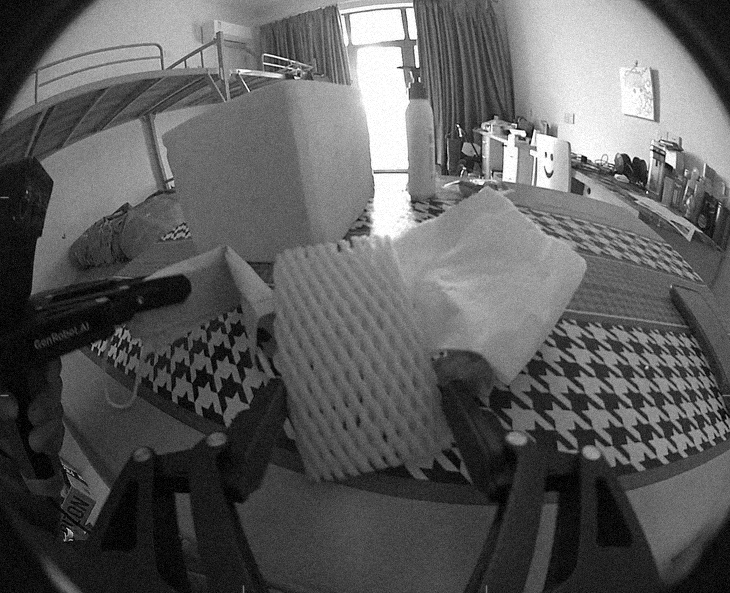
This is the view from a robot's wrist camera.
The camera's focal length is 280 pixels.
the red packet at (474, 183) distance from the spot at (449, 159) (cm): 301.1
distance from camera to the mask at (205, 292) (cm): 16.0
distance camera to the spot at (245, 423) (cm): 8.0
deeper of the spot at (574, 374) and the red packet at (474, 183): red packet at (474, 183)
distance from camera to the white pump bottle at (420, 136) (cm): 30.9
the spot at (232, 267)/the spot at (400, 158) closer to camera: spot at (232, 267)
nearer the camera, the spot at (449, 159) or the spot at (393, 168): spot at (449, 159)
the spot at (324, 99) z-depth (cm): 18.5
